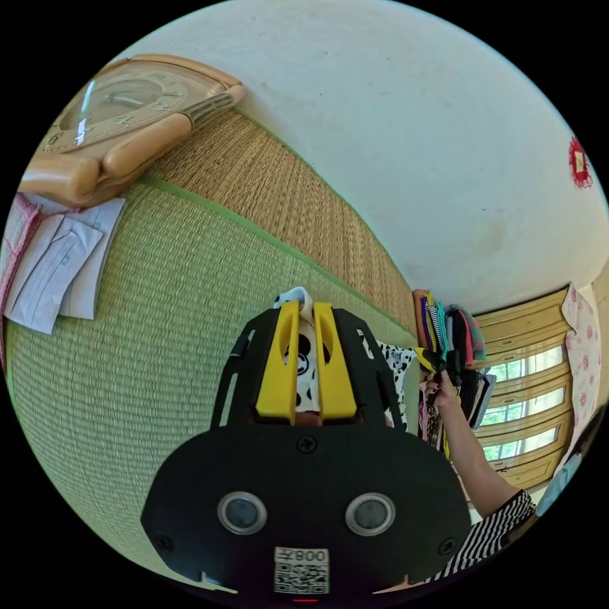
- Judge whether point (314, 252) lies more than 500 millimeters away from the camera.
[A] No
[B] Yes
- A
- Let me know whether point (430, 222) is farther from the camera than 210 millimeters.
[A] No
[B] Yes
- B
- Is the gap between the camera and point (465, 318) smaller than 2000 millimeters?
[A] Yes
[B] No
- A
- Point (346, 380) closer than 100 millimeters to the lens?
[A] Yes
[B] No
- A
